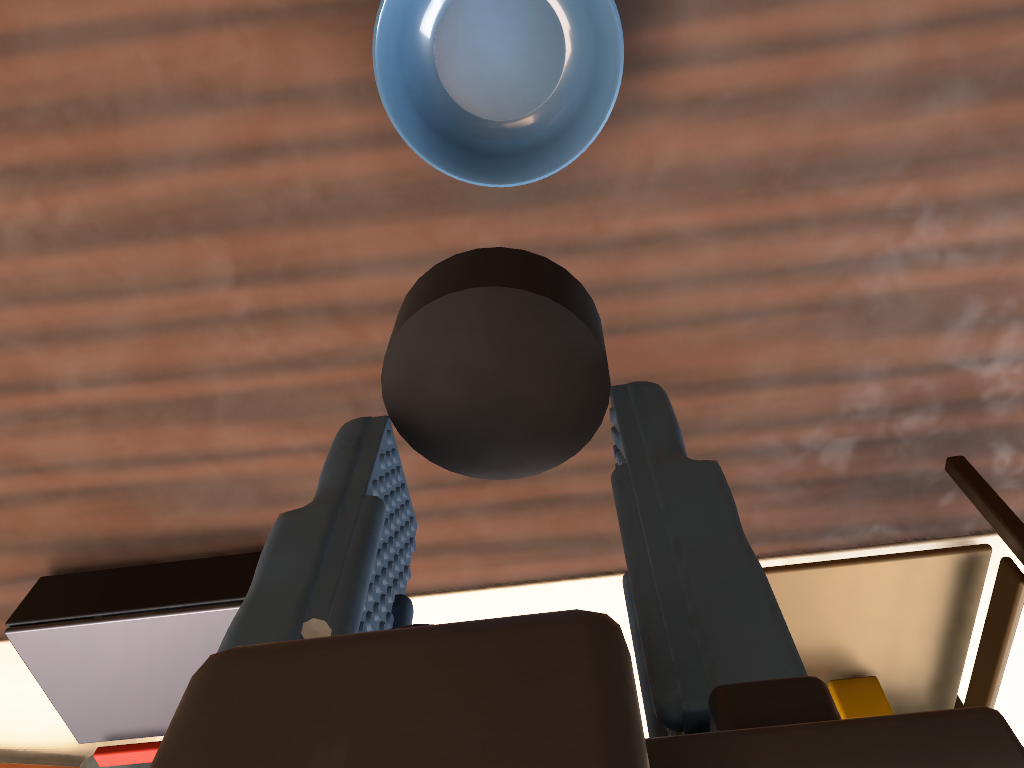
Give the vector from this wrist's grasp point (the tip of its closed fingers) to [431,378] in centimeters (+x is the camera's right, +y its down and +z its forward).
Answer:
(-1.4, -1.6, -1.8)

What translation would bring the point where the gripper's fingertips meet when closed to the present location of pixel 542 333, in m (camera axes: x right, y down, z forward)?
(0.006, -0.024, -0.020)

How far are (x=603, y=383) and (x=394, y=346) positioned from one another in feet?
0.13

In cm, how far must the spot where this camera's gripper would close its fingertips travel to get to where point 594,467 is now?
35.6

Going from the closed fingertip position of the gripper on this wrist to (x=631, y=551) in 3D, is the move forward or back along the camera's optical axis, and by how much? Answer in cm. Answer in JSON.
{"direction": "back", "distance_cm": 5.0}

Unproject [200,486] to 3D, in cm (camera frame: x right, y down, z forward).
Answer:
(-20.8, 6.8, 51.7)

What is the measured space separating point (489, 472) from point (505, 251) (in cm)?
4.4

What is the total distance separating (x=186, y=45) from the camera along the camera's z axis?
0.39 metres

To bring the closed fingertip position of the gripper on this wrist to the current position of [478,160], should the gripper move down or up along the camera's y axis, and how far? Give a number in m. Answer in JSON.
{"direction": "up", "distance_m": 0.126}

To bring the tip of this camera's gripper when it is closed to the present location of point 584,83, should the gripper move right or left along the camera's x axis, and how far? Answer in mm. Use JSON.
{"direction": "right", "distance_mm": 36}

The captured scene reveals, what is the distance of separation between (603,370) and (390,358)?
0.130 ft

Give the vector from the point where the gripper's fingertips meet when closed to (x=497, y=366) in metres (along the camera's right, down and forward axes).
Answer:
(-0.002, -0.018, -0.021)

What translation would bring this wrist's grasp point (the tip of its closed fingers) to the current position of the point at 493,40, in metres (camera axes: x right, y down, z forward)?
(-0.008, -0.182, 0.219)

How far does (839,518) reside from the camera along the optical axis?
52.7 centimetres

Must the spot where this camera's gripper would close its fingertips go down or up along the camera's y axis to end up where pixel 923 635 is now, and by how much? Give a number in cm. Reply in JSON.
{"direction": "down", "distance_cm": 11.6}

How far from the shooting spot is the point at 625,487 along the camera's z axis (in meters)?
0.12

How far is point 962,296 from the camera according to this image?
448mm

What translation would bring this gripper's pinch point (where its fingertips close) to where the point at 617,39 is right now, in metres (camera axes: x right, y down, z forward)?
(0.047, -0.167, 0.184)

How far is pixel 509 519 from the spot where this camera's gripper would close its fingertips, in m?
0.38

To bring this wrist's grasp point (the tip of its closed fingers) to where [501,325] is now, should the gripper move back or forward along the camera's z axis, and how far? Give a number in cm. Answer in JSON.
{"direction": "back", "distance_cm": 2.1}
